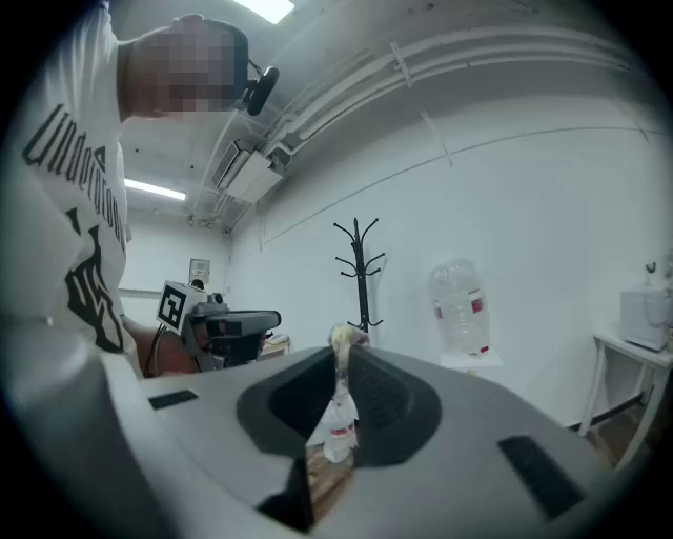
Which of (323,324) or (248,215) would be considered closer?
(323,324)

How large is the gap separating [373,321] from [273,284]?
4.871ft

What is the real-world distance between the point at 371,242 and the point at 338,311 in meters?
0.660

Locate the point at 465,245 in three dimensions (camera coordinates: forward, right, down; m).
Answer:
(0.840, 0.800, -0.131)

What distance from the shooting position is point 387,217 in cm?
119.7

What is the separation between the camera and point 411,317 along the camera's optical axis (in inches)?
39.39

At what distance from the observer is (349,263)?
1.093m

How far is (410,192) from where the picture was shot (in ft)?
3.593

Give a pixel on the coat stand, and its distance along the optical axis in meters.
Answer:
(361, 268), 1.011 meters

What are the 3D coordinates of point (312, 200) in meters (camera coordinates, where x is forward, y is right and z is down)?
(1.787, -0.300, -0.781)

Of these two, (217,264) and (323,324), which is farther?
(217,264)

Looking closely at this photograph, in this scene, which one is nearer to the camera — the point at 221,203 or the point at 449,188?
the point at 449,188

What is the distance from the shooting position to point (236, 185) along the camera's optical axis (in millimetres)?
2000

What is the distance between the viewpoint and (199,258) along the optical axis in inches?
118.75

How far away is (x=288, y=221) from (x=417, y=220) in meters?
1.616

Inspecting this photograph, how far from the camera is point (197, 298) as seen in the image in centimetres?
19.7

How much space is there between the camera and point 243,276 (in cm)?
284.3

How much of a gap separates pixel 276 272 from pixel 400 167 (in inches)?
74.03
